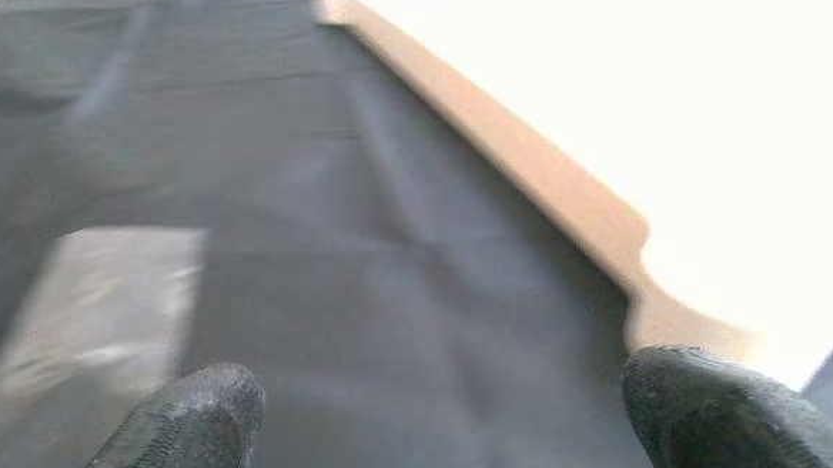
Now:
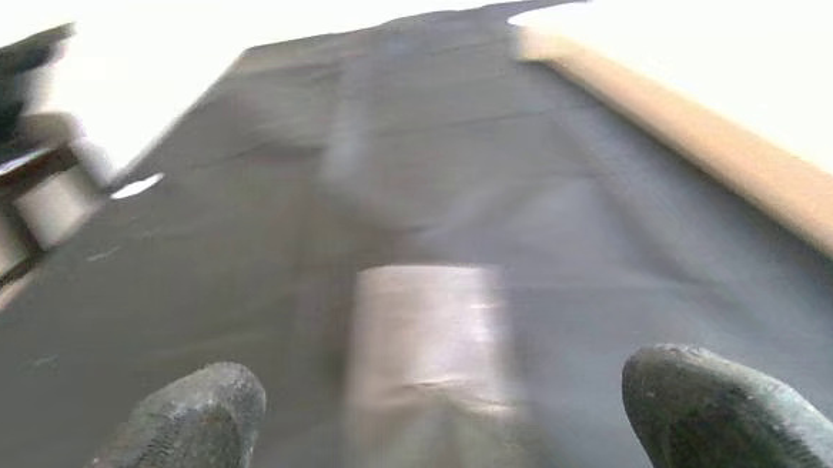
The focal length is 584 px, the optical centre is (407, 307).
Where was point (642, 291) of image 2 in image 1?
[371, 254]
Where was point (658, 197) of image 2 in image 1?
[411, 161]
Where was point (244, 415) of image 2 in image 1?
on the gripper
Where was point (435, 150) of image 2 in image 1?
[201, 106]
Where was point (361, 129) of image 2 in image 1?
[126, 80]
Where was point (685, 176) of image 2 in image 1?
[440, 141]
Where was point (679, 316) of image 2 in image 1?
[400, 278]
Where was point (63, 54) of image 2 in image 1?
out of view
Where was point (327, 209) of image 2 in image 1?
[60, 165]
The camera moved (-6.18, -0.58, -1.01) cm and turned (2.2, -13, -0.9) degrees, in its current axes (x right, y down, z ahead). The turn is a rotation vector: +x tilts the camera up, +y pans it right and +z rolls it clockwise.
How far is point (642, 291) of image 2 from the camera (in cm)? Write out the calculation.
Match in image 1: (371, 254)
Lens distortion: small
Without the rotation = (371, 254) rotated by (-2.2, 13, 0.9) degrees = (505, 277)
Shift in x = 505 − 642 = -137 px
Pixels from centre = 505 − 407 = 98 px
Depth = (focal length × move right − pixels from centre × move ahead) ÷ shift = (584 × (-6.18) − 98 × (-1.01)) ÷ (-137) = (-3609.12 − (-98.98)) ÷ (-137) = -3510.14 ÷ (-137) = 25.6 cm
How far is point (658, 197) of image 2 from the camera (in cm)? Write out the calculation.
Match in image 1: (411, 161)
Lens distortion: small
Without the rotation = (411, 161) rotated by (-2.2, 13, 0.9) degrees = (548, 182)
Shift in x = 548 − 658 = -110 px
Pixels from centre = 548 − 407 = 141 px
Depth = (focal length × move right − pixels from centre × move ahead) ÷ shift = (584 × (-6.18) − 141 × (-1.01)) ÷ (-110) = (-3609.12 − (-142.41)) ÷ (-110) = -3466.71 ÷ (-110) = 31.5 cm
